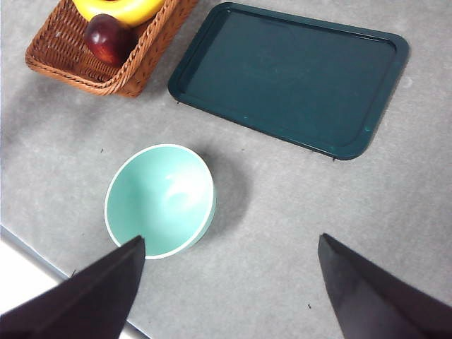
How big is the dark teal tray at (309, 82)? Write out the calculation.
Physical size ≈ 26.7 cm
Opposite edges: (195, 36), (386, 103)
Size in pixels = √((386 - 195)² + (103 - 36)²) = 202 px
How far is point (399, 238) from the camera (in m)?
0.301
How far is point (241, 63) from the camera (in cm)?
41.5
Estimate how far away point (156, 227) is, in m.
0.365
